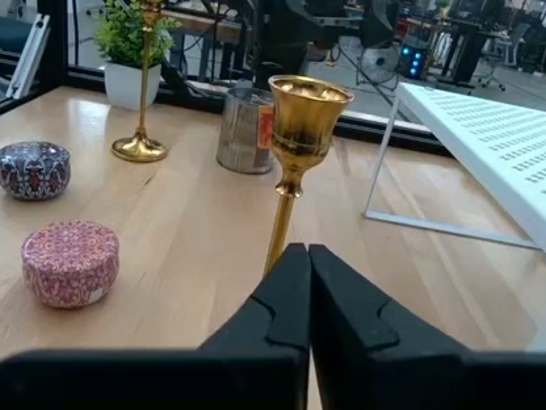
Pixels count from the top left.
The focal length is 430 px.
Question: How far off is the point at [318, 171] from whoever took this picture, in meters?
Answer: Approx. 0.584 meters.

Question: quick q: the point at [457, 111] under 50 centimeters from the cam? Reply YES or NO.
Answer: YES.

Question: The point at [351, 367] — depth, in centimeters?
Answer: Approx. 6.8 centimeters.

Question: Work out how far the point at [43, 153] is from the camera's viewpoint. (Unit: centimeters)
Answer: Approx. 38.5 centimeters.

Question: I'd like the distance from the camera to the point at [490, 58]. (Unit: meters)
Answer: Approx. 4.269 meters.

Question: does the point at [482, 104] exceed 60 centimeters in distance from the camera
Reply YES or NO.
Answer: NO.

